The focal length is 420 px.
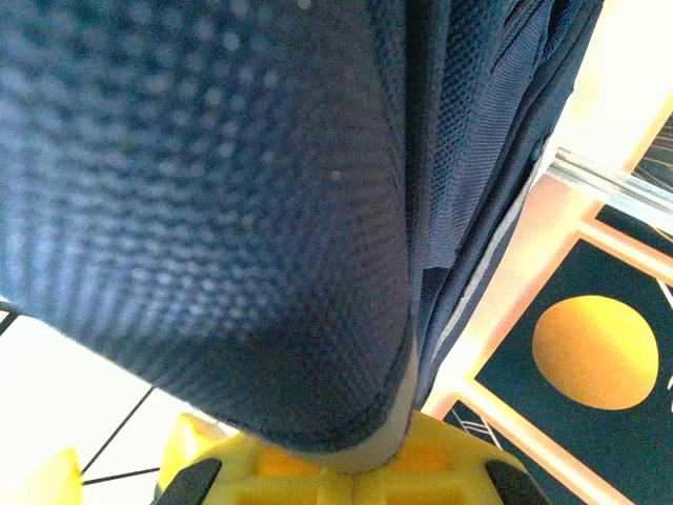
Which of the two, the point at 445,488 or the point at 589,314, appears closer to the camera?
the point at 445,488

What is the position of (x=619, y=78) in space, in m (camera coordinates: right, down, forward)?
(0.380, -0.235, 0.549)

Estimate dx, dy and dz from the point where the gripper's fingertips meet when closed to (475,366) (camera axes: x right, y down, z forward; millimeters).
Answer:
(238, 155, 609)

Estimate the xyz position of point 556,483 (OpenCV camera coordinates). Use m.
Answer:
(0.337, 0.346, 0.624)

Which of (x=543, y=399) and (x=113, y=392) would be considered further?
(x=543, y=399)

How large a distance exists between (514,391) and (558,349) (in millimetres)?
100

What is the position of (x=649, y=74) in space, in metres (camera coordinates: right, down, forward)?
(0.396, -0.227, 0.519)

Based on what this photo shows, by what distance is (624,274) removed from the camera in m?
0.682

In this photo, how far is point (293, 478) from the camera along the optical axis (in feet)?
0.193

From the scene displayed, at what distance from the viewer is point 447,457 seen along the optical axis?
0.064m

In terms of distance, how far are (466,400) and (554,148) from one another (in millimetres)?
451

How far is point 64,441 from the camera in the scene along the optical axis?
8.50 inches

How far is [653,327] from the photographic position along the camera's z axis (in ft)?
2.130

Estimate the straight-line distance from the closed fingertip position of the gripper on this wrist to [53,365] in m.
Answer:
0.154

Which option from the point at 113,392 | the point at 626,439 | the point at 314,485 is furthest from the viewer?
the point at 626,439

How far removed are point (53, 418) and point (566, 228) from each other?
0.768 m

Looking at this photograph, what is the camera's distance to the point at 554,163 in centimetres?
75.1

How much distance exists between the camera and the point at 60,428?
0.208 metres

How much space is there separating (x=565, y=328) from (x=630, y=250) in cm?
17.2

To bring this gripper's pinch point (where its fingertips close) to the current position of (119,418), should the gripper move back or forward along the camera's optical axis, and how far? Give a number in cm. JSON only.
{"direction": "forward", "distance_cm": 14.6}

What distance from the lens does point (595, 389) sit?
647 millimetres

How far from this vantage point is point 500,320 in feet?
2.342

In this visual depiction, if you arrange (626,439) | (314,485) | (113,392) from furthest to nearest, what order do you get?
(626,439), (113,392), (314,485)

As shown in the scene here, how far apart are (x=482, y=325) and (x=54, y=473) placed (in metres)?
0.683

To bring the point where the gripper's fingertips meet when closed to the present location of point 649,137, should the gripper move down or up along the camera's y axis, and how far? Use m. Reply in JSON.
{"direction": "up", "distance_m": 0.205}

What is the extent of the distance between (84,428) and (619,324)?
2.431 feet

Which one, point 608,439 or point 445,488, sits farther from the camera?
point 608,439
